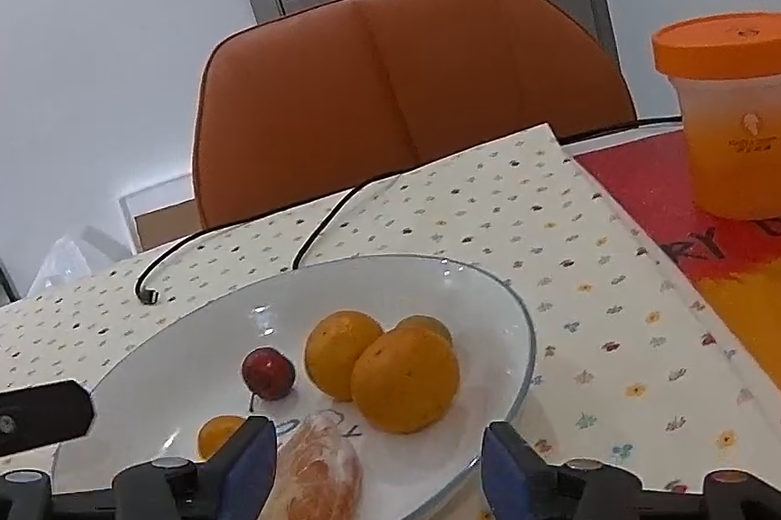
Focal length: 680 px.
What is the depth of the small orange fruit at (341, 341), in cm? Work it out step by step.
Real size ≈ 3.8 cm
Opposite edges: (319, 389), (356, 311)
Apparent size = √((356 − 319)² + (389 − 311)²) = 86 px
Depth = focal length × real size / apparent size = 680 × 3.8 / 86 = 30.0 cm
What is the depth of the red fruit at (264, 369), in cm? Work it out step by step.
Real size ≈ 2.6 cm
Opposite edges: (249, 354), (288, 393)
Apparent size = √((288 − 249)² + (393 − 354)²) = 55 px
Depth = focal length × real size / apparent size = 680 × 2.6 / 55 = 32.1 cm
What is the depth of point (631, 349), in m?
0.279
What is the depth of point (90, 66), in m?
1.659
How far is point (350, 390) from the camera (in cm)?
27.2
